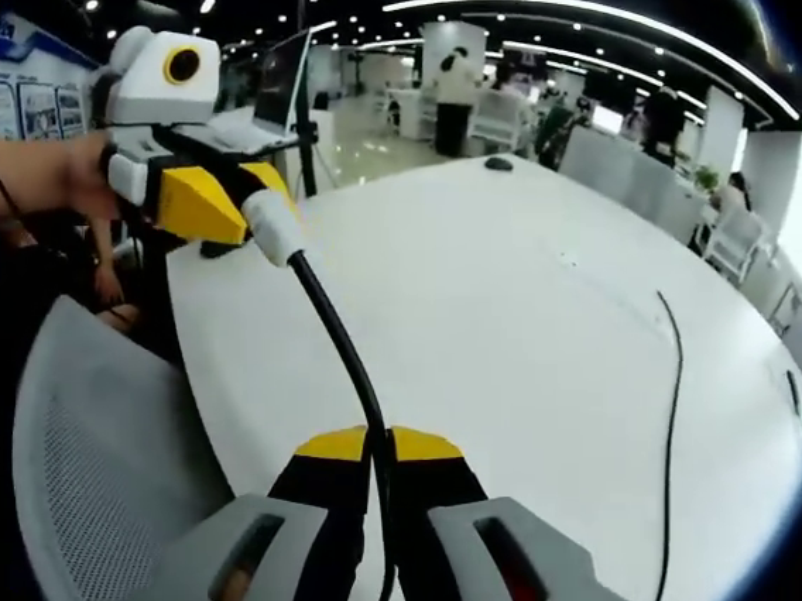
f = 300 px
Q1. Tell me how wide the gland located at x=271, y=227 is. In cm, please. Spell it out.
A1. two centimetres

